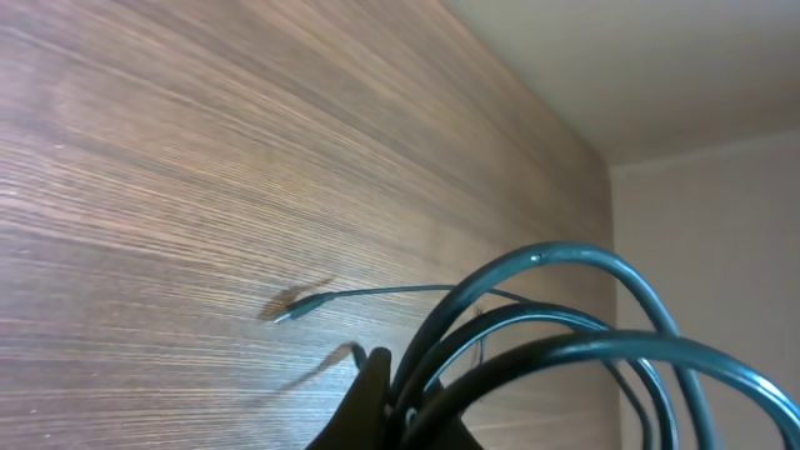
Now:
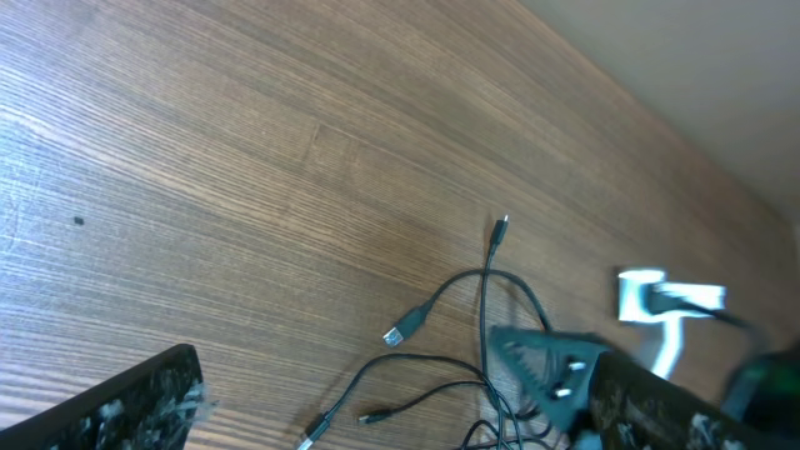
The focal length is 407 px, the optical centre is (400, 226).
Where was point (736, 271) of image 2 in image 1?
[562, 211]
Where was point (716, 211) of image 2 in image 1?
[547, 154]
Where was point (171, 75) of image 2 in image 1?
out of view
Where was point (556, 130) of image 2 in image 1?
[380, 61]
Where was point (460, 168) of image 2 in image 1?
[247, 100]
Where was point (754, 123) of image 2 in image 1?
[576, 65]
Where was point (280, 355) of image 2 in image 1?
out of view
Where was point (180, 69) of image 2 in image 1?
out of view
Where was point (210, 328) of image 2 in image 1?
out of view
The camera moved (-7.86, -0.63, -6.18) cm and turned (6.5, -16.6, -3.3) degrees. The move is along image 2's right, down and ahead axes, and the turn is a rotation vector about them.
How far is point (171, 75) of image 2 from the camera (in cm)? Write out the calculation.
In image 1: out of view, so can't triangulate
Depth by eye: about 28.8 cm
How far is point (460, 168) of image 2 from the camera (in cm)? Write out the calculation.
In image 1: (247, 100)
Lens distortion: small
With the camera's turn undone = (247, 100) rotated by (-6.5, 16.6, 3.3) degrees = (379, 151)
Shift in x = 379 - 460 = -81 px
Pixels from centre = 379 - 400 = -21 px
Depth = (focal length * move right - pixels from centre * move ahead) / shift = (407 * (-7.86) - (-21) * (-6.18)) / (-81) = (-3199.02 - 129.78) / (-81) = -3328.8 / (-81) = 41.1 cm
